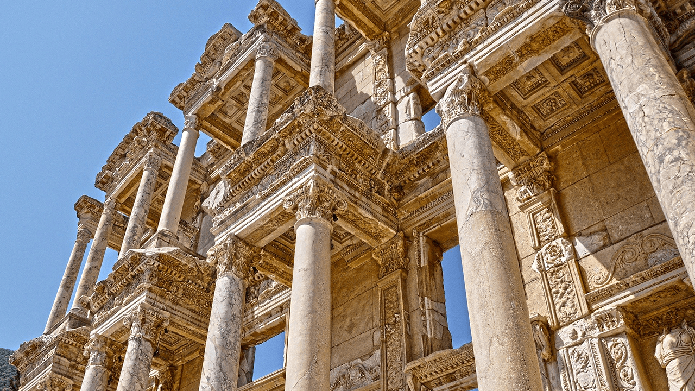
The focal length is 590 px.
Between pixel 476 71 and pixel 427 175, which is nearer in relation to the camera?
pixel 476 71

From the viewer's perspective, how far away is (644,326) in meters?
8.67

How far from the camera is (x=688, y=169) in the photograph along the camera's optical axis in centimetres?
570

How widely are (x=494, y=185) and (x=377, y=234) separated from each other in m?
4.41

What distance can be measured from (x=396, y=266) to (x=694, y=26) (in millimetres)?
6737

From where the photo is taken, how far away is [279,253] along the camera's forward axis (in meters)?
13.3

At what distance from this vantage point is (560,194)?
10539 millimetres

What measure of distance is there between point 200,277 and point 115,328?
2436 millimetres

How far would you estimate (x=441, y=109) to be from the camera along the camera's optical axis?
948 cm

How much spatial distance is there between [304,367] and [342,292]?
433cm

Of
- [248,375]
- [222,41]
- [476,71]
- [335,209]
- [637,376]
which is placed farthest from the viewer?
[222,41]

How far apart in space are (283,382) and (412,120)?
6946mm

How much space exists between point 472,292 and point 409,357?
379cm

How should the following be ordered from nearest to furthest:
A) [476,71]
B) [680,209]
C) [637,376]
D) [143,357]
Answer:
[680,209]
[637,376]
[476,71]
[143,357]

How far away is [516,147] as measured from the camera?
11008 mm

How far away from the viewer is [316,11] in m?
15.4

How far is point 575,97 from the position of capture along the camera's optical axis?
10.7m

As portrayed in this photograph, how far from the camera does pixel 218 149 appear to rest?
22.5 meters

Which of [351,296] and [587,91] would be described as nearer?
[587,91]

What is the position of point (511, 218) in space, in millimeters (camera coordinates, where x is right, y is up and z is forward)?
(3076, -422, 10977)

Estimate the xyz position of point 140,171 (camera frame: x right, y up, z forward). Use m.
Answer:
(-7.40, 0.87, 21.00)

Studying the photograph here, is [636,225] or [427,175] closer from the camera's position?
[636,225]

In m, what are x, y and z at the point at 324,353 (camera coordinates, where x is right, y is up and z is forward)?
(-0.36, -2.47, 9.20)
